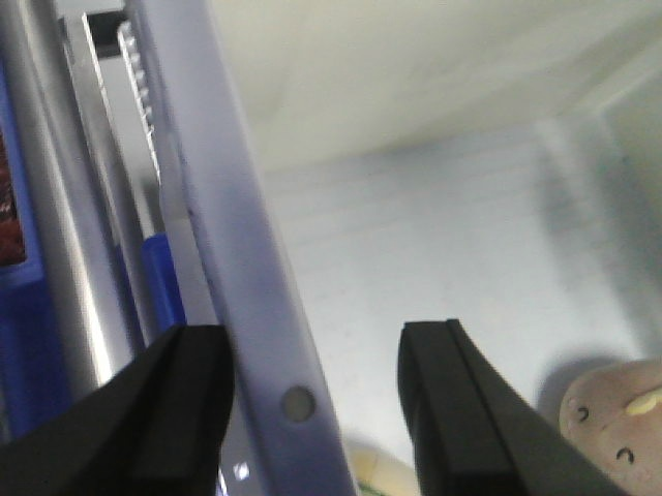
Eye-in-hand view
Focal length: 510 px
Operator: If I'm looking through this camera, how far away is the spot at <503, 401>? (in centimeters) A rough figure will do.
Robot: I'd estimate 9 cm.
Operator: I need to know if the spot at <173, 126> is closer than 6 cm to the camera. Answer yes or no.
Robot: no
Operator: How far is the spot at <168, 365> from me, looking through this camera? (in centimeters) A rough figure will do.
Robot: 10 cm or so.
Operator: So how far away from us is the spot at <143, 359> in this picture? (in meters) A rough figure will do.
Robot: About 0.10 m.
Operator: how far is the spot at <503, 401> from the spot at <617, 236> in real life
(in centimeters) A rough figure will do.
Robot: approx 36 cm
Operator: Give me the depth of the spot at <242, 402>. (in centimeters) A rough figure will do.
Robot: It's roughly 11 cm from the lens.
